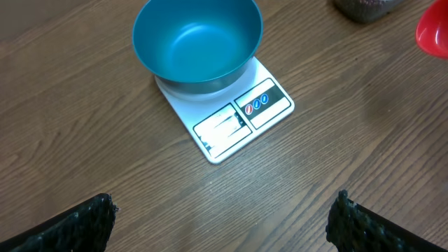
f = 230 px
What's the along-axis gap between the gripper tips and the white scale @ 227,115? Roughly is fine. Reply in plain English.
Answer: About 23 cm along the axis.
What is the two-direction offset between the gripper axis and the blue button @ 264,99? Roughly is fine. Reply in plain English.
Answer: You'd move 6 cm right and 4 cm down.
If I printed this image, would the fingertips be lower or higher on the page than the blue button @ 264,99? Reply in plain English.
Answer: The fingertips are lower in the image.
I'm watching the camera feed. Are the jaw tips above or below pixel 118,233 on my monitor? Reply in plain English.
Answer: The jaw tips appear above pixel 118,233 in the image.
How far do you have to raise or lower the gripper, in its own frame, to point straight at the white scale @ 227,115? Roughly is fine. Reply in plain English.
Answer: Move 6 cm down.
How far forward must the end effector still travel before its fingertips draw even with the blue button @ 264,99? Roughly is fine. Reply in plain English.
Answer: I'd say 25 cm.
